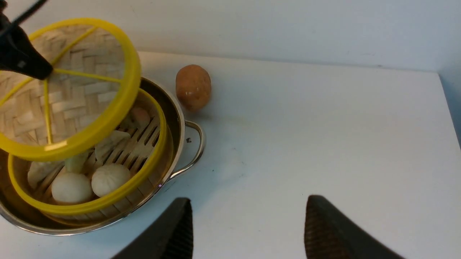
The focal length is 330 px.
**If the frame were rotated by two half-turns, where would the lid sit relative to the potato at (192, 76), right or left? Format: JSON**
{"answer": "left"}

**Sliding the potato away from the lid? Push it left or right, as the camera sees it? Format: JSON**
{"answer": "right"}

**Which half of the photo should I crop off to keep the part of the pot at (18, 212), right or left? Format: JSON**
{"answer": "right"}

